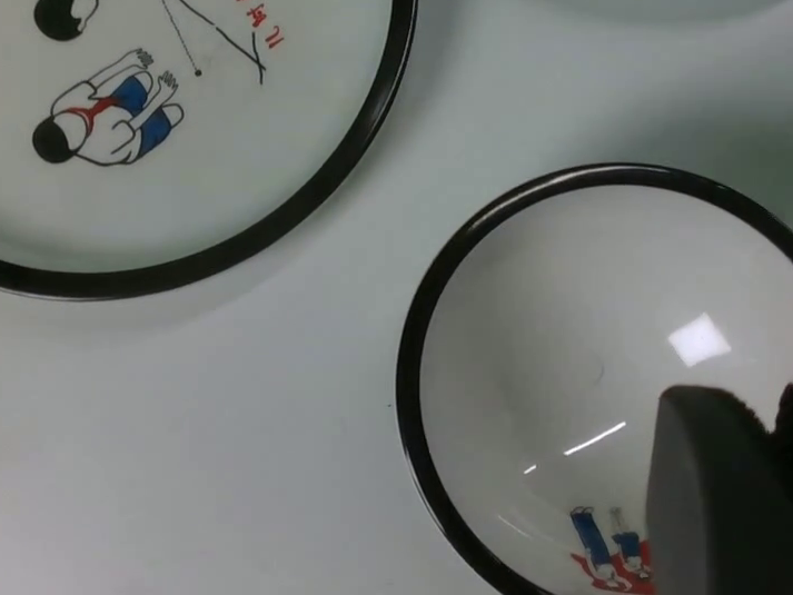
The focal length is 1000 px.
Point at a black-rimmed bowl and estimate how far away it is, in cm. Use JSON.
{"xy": [591, 296], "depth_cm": 28.3}
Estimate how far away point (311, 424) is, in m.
0.296
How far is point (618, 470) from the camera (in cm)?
27.9
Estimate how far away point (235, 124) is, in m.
0.305
